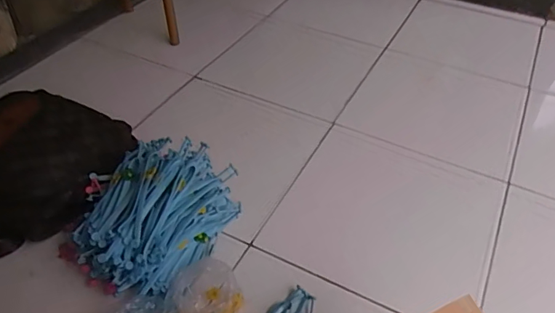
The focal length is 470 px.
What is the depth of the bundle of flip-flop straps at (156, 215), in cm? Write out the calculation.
Edge pixels: (204, 143), (103, 280)
Actual size ≈ 28.7 cm
Size in the image = √((204 − 103)² + (280 − 143)²) = 170 px
Depth = focal length × actual size / size in the image = 470 × 28.7 / 170 = 79.3 cm
